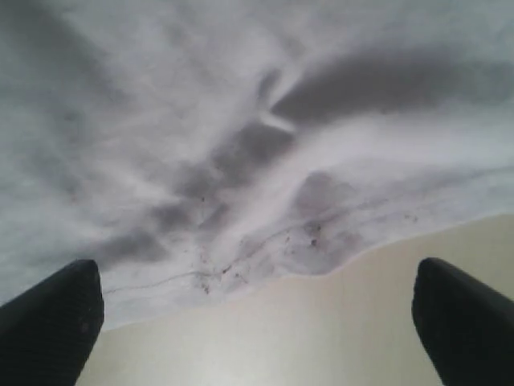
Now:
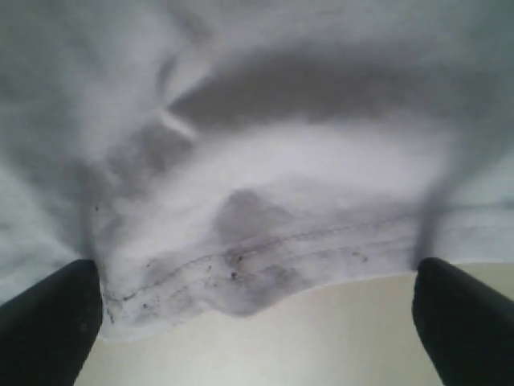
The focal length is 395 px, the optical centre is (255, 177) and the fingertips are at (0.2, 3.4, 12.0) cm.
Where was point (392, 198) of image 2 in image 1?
[439, 168]
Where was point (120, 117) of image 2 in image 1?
[226, 121]
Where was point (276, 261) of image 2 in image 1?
[345, 228]
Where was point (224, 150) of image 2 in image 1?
[314, 140]
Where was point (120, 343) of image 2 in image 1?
[214, 308]
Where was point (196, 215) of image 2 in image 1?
[281, 196]
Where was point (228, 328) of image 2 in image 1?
[302, 288]
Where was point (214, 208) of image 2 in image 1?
[294, 189]
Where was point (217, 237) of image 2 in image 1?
[295, 213]
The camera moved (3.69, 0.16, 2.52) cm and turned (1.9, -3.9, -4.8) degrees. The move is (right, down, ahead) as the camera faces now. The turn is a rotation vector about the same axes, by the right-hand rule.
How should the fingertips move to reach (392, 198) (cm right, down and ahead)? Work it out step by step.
In image 1: (439, 168)
Lens distortion: small
Corrected for the turn = (439, 168) rotated by (-1.9, 3.9, 4.8) degrees = (472, 198)
Disparity in x = 472 - 392 = 80 px
Pixels from centre = 472 - 255 = 217 px
Depth = (focal length * move right - pixels from centre * move ahead) / disparity = (395 * 3.69 - 217 * 2.52) / 80 = (1457.55 - 546.84) / 80 = 910.71 / 80 = 11.4 cm
Right of the camera = (x - centre x) * depth / focal length = (392 - 255) * 11.4 / 395 = 4.0 cm
Down from the camera = (y - centre y) * depth / focal length = (198 - 177) * 11.4 / 395 = 0.6 cm
From the fingertips = (right, down, depth) - fingertips = (4.0, 0.6, 11.4) - (0.2, 3.4, 12.0) = (3.8, -2.8, -0.6) cm
Is that point where the fingertips would close? no
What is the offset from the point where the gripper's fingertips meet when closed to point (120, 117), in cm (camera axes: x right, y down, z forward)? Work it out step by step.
In image 1: (226, 121)
Lens distortion: small
Corrected for the turn = (226, 121) rotated by (-1.9, 3.9, 4.8) degrees = (257, 133)
Disparity in x = 257 - 120 = 137 px
Pixels from centre = 257 - 255 = 2 px
Depth = (focal length * move right - pixels from centre * move ahead) / disparity = (395 * 3.69 - 2 * 2.52) / 137 = (1457.55 - 5.04) / 137 = 1452.51 / 137 = 10.6 cm
Right of the camera = (x - centre x) * depth / focal length = (120 - 255) * 10.6 / 395 = -3.6 cm
Down from the camera = (y - centre y) * depth / focal length = (117 - 177) * 10.6 / 395 = -1.6 cm
From the fingertips = (right, down, depth) - fingertips = (-3.6, -1.6, 10.6) - (0.2, 3.4, 12.0) = (-3.8, -5.0, -1.4) cm
Is that point where the fingertips would close? no
